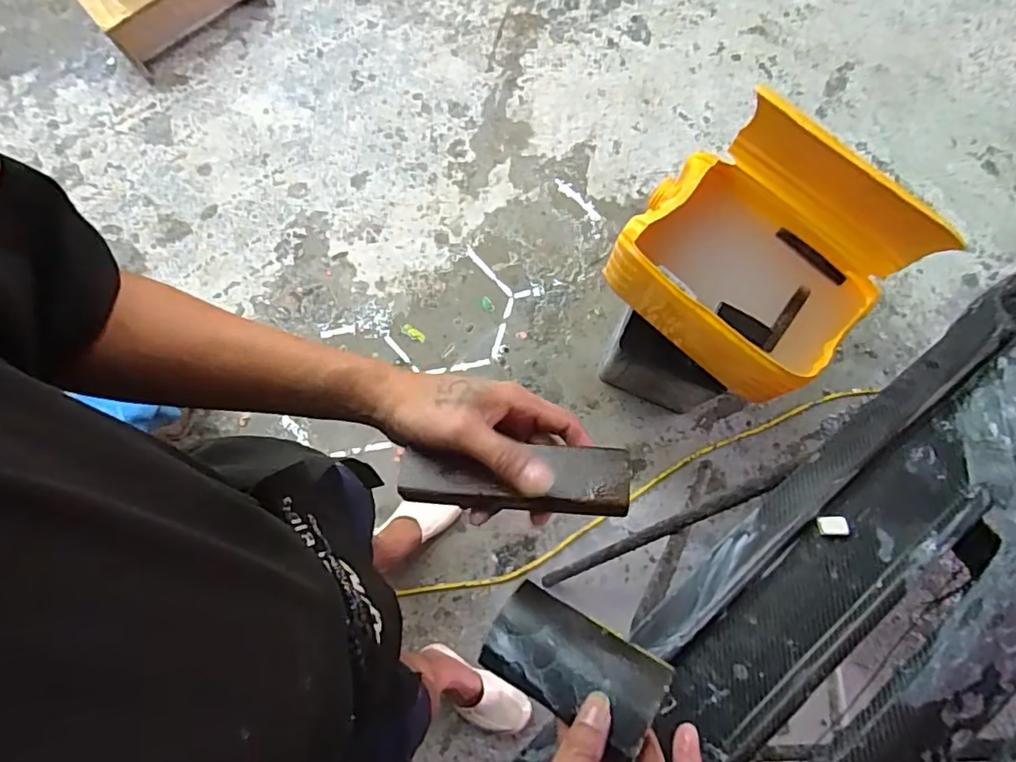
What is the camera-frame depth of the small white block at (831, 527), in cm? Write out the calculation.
Edges: (817, 527), (849, 526)
Physical span across the view ≈ 3.1 cm
Span in the image = √((849 - 817)² + (527 - 526)²) = 32 px
Focal length ≈ 580 px
Depth = focal length × physical span / span in the image = 580 × 3.1 / 32 = 56.2 cm
